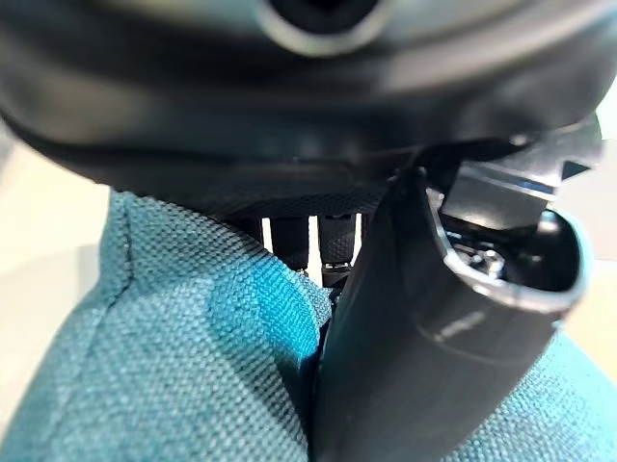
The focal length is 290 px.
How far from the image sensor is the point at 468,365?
51mm

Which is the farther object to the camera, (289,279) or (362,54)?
(289,279)

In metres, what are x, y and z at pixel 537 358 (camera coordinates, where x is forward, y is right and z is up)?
(0.053, 0.039, -0.021)

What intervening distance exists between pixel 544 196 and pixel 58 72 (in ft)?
0.280

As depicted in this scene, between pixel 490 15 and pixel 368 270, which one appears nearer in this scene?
pixel 490 15

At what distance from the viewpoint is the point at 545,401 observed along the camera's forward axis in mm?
68

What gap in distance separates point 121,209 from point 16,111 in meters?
0.028

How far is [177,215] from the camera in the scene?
0.242 feet

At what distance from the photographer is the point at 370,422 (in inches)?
2.43

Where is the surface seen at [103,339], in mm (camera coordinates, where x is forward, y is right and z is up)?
(61, -46, -20)

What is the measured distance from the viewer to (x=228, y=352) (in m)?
0.064

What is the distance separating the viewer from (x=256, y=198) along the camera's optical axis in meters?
0.070

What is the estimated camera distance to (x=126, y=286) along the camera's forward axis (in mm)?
68

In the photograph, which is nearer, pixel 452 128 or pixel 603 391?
pixel 452 128

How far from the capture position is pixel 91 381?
56 millimetres

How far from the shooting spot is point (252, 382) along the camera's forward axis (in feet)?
0.208

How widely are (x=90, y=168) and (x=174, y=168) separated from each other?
1.6 centimetres

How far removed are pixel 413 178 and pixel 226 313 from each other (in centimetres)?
5.1

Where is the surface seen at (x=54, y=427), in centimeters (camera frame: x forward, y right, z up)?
(5.1, -4.8, -3.3)

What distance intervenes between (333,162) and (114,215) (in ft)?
0.185
